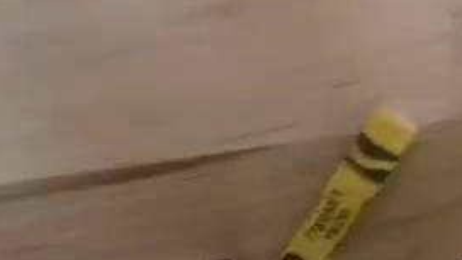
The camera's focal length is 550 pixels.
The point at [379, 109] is 0.0 centimeters above the table.
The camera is 9.6 centimeters above the table.
